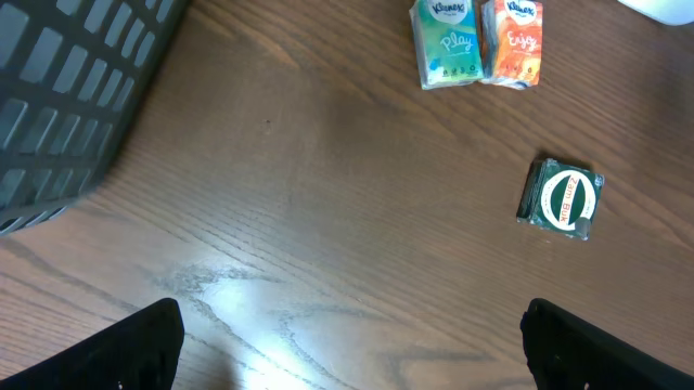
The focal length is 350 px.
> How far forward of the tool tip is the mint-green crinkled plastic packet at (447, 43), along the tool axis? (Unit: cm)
around 25.5 cm
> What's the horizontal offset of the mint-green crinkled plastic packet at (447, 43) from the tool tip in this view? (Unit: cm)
8.3 cm right
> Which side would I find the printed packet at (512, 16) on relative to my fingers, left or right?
right
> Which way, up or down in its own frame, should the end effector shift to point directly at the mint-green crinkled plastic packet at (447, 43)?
up
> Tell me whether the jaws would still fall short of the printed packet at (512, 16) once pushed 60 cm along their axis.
no
